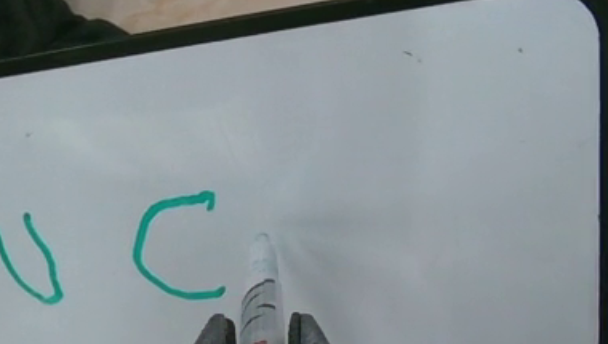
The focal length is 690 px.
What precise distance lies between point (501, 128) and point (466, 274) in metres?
0.047

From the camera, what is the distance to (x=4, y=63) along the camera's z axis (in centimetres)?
21.1

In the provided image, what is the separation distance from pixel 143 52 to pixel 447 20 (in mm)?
87

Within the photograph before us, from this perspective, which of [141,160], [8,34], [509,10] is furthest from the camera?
[8,34]

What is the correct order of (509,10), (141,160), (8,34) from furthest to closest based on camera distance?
(8,34)
(141,160)
(509,10)

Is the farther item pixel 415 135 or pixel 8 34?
pixel 8 34

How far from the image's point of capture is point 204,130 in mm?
211

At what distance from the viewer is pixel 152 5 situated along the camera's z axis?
1.662 feet

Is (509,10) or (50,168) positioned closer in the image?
(509,10)

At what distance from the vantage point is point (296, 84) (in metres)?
0.203

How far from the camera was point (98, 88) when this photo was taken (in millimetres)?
210

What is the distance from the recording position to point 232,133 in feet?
0.690

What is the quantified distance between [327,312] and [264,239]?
1.39 inches

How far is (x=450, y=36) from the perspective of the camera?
194 mm

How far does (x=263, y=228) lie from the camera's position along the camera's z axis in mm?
220

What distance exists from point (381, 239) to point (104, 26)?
330 mm

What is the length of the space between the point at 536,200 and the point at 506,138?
0.022m

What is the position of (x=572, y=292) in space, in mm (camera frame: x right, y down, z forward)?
(83, 38, 214)

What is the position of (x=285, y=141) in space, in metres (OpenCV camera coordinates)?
(-0.006, -0.009, 0.209)

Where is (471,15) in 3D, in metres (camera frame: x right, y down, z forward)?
(0.045, -0.042, 0.192)

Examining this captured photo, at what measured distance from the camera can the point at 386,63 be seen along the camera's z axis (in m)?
0.198

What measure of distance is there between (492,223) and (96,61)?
12.8 cm

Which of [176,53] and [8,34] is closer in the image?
[176,53]
